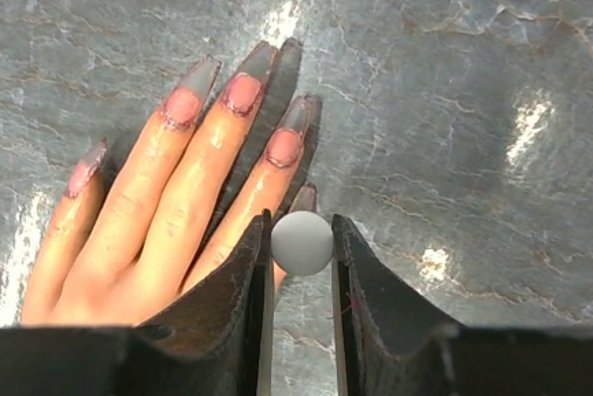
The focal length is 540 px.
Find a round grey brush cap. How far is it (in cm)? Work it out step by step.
Location: (301, 234)
Opposite edges: (301, 211), (301, 274)
Size in pixels = 274 − 211 = 63 px
Real size ≈ 1.6 cm
Distance from the camera = focal length × real size ÷ size in pixels = 540 × 1.6 ÷ 63 = 13.7 cm
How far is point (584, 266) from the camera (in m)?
0.168
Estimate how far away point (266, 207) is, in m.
0.178
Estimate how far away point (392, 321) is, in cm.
7.9
